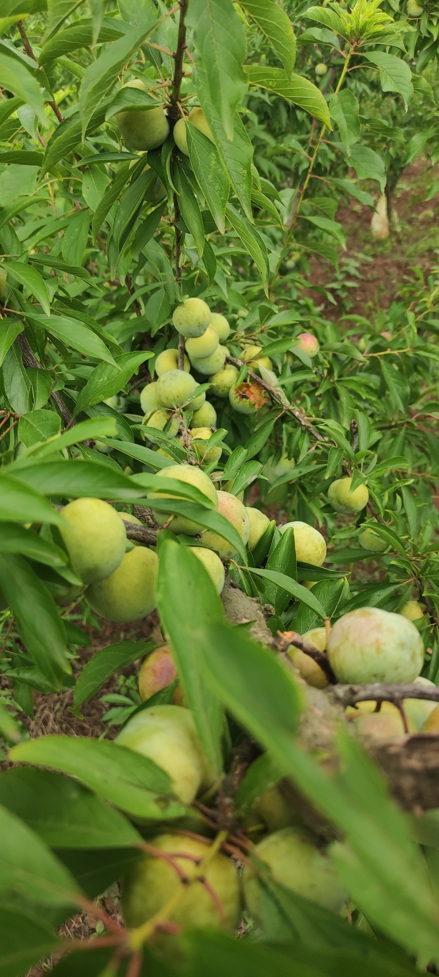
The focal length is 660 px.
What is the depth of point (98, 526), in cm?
26.8
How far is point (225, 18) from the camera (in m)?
0.335
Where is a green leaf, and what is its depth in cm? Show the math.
Location: (186, 636)
Opposite edges: (175, 542), (215, 777)
Size in pixels = √((215 − 175)² + (777 − 542)²) = 238 px
Actual size ≈ 9.0 cm
Depth = focal length × actual size ÷ size in pixels = 660 × 9.0 ÷ 238 = 25.0 cm
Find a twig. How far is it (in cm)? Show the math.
Location: (307, 650)
Opposite edges: (278, 631), (336, 678)
Size in pixels = √((336 − 278)² + (678 − 631)²) = 75 px
Actual size ≈ 3.1 cm
Depth = focal length × actual size ÷ size in pixels = 660 × 3.1 ÷ 75 = 27.3 cm
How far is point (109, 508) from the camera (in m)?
0.279
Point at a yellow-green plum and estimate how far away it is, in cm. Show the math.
Location: (171, 884)
Opposite edges: (122, 880), (239, 890)
Size in pixels = √((239 − 122)² + (890 − 880)²) = 117 px
Actual size ≈ 3.9 cm
Depth = focal length × actual size ÷ size in pixels = 660 × 3.9 ÷ 117 = 22.0 cm
